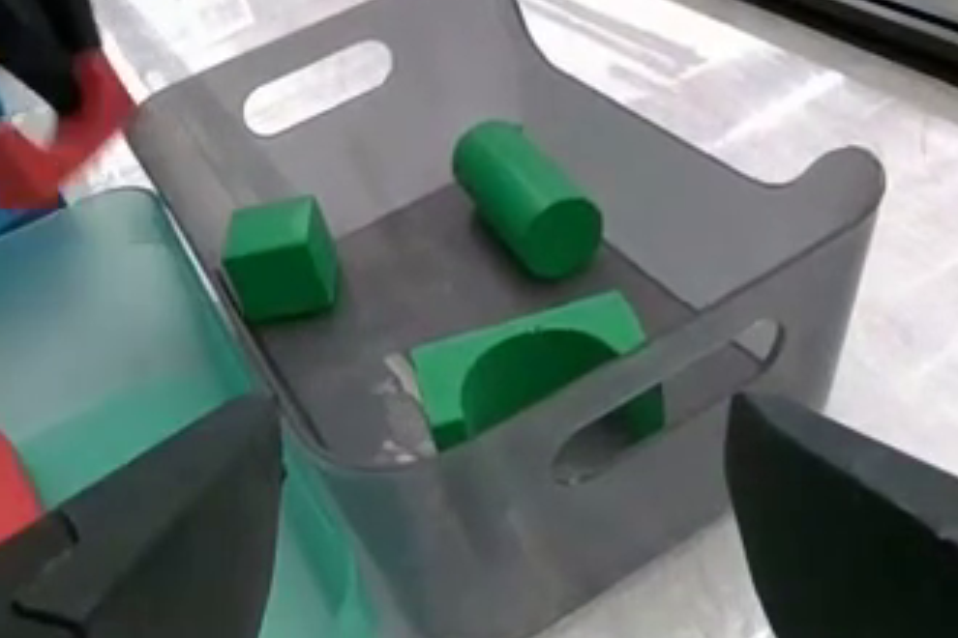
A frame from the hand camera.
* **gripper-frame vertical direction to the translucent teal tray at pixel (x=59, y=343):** Down
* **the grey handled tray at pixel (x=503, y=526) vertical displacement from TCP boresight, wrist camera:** Down: 6.1 cm
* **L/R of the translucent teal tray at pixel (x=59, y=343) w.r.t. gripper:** Left
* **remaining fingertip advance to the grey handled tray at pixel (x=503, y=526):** 6.4 cm
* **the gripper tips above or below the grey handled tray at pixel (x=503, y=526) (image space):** Above
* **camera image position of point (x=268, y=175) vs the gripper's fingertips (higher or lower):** Higher
